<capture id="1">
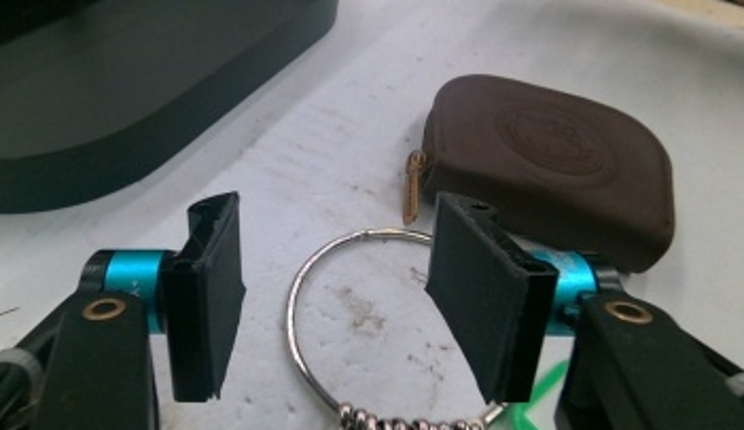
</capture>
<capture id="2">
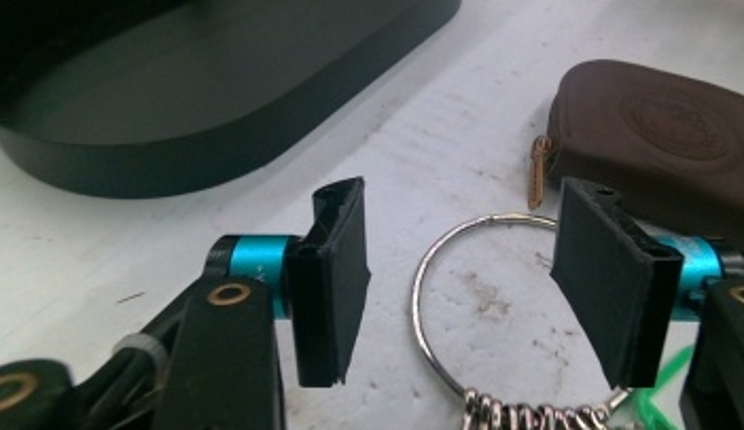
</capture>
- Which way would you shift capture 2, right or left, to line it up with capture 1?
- Left.
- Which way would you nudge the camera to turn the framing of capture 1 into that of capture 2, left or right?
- Left.
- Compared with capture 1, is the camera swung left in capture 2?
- Yes.
